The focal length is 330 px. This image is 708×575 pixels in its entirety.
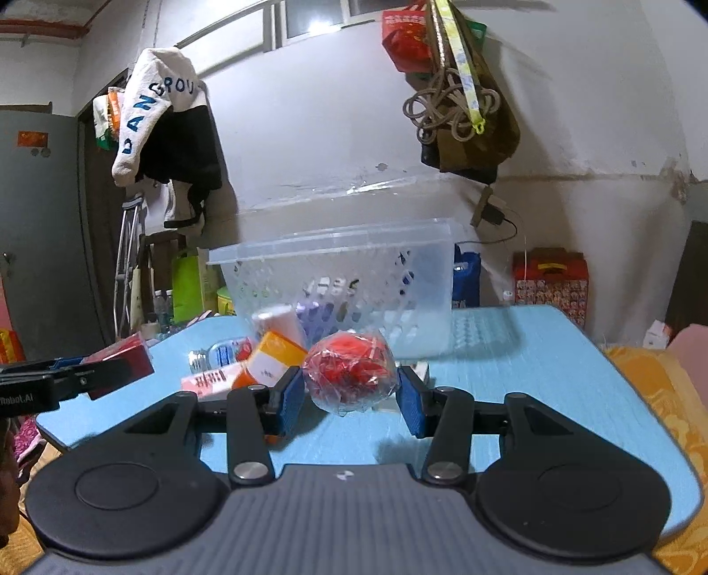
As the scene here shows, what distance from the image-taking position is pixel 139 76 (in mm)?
813

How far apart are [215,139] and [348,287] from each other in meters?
1.292

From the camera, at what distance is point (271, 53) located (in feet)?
3.485

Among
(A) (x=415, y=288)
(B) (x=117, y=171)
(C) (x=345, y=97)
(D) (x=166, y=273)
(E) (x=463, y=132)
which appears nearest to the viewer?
(A) (x=415, y=288)

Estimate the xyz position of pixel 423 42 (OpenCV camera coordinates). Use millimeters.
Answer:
(212, -735, 730)

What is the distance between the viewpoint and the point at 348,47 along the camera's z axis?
3.172ft

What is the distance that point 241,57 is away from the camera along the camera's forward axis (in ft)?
3.621

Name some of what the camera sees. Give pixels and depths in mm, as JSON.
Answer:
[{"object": "white roll", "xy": [281, 321], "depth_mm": 279}, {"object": "red gift box", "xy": [551, 283], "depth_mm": 908}, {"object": "small bottle", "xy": [221, 352], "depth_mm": 311}, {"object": "pink pack", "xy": [208, 381], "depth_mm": 256}, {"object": "orange box", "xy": [275, 358], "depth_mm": 230}, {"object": "table", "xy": [531, 381], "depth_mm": 242}]

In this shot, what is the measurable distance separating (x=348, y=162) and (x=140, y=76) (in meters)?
0.874

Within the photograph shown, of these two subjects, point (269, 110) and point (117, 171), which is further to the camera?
point (269, 110)

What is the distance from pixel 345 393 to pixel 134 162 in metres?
1.140

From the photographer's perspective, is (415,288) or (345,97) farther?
(345,97)

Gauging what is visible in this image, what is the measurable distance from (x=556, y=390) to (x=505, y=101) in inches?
32.25

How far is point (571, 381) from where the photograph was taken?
226 millimetres

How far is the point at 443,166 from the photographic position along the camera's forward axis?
808mm

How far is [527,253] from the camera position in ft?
3.139

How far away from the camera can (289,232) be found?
122.5cm

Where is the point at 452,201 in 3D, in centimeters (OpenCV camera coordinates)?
(33.0, -30.7, 100.9)
